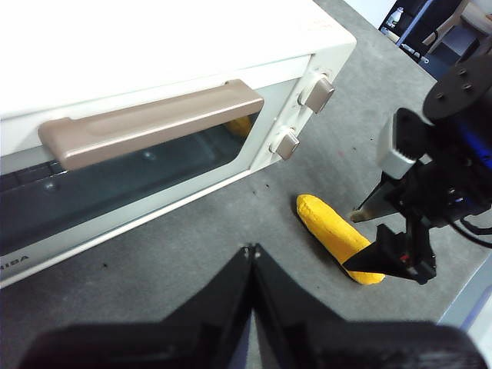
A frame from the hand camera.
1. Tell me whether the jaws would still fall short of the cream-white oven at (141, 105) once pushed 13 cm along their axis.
No
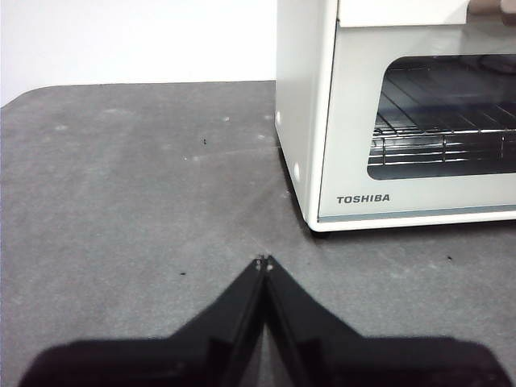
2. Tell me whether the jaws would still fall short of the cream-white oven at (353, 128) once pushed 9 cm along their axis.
Yes
